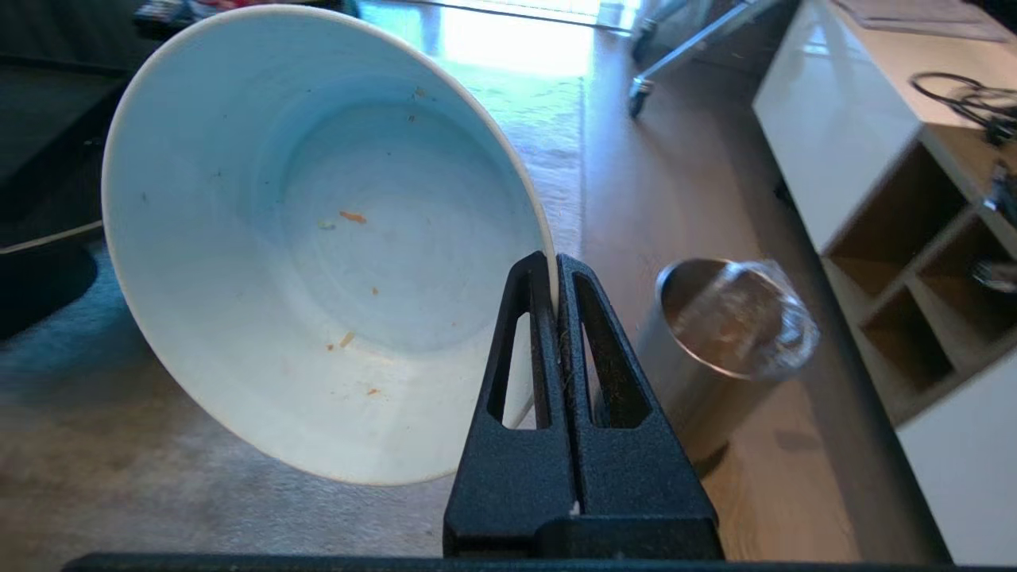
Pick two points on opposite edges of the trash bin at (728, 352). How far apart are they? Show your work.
Actual span: about 21.4 cm
Edges: (674, 263), (759, 403)
Span in pixels = sqrt((759 - 674)^2 + (403 - 263)^2) = 164 px
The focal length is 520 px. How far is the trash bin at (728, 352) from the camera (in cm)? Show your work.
Depth = focal length * actual span / span in pixels = 520 * 21.4 / 164 = 67.9 cm
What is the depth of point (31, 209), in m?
0.468
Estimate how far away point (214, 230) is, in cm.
15.5
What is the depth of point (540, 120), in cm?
143.6
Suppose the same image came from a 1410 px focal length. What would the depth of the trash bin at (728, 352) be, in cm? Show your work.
Depth = focal length * actual span / span in pixels = 1410 * 21.4 / 164 = 184.0 cm
